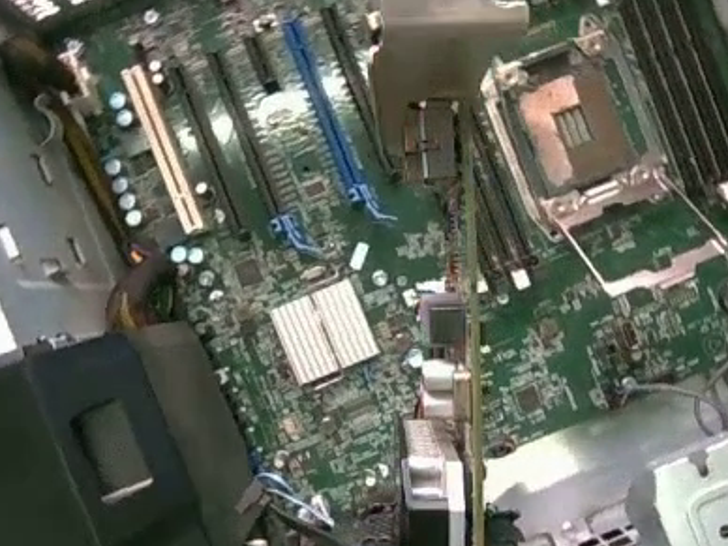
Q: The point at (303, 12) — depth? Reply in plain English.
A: The camera's distance to the point at (303, 12) comes out to 0.385 meters.
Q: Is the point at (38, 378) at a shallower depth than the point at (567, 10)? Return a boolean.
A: true
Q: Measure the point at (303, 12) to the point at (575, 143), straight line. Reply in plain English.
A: The distance of the point at (303, 12) from the point at (575, 143) is about 0.154 meters.
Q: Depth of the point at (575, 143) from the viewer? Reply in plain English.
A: In this image, the depth of the point at (575, 143) is roughly 0.380 meters.
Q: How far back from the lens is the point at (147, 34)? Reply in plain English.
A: The distance between the lens and the point at (147, 34) is 0.385 meters.
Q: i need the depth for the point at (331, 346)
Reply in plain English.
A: The camera sees the point at (331, 346) at a depth of 0.374 meters.
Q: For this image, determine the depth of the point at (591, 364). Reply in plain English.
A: The camera sees the point at (591, 364) at a depth of 0.379 meters.
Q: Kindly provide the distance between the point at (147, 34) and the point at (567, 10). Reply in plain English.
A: The vector from the point at (147, 34) to the point at (567, 10) has a length of 0.215 meters.
